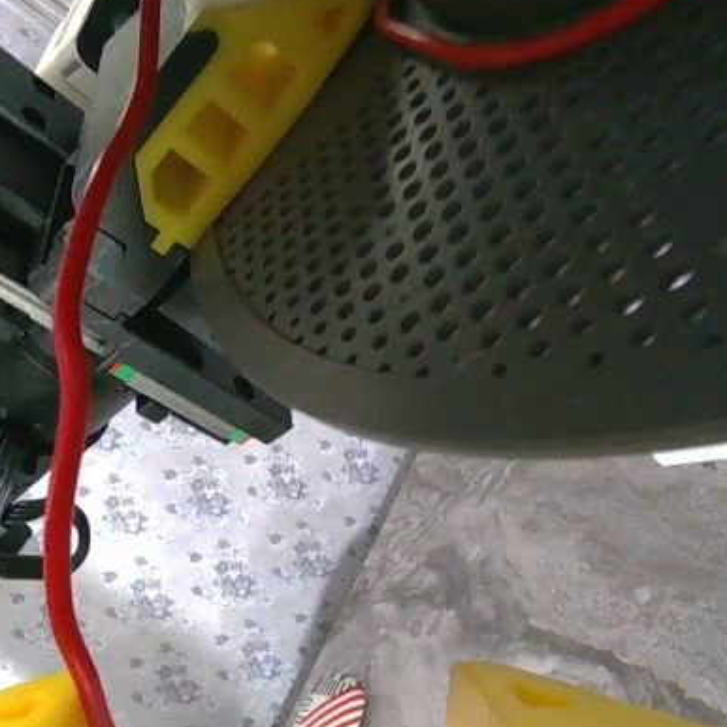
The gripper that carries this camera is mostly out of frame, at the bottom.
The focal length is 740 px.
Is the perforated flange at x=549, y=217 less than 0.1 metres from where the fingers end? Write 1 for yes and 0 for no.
1
